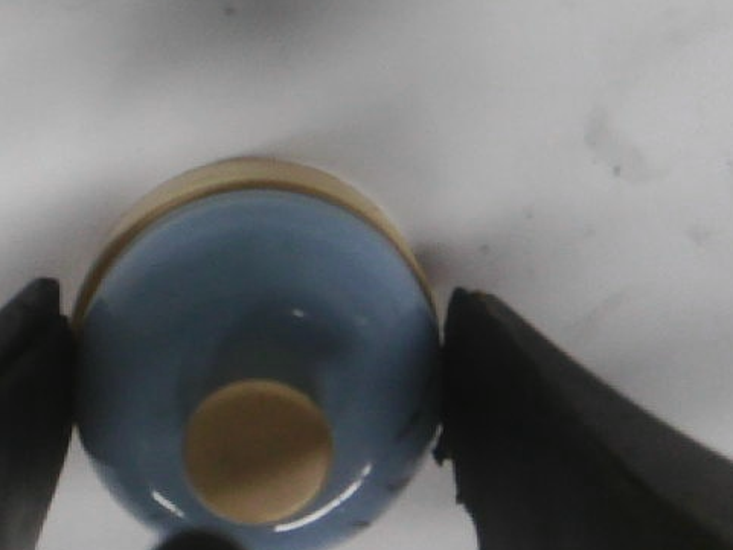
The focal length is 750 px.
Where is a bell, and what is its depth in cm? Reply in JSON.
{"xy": [259, 366], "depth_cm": 9.8}
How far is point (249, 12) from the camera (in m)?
0.13
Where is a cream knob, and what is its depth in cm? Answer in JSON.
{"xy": [259, 451], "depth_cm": 9.3}
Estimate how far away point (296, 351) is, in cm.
9.9
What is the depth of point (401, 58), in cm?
12.9
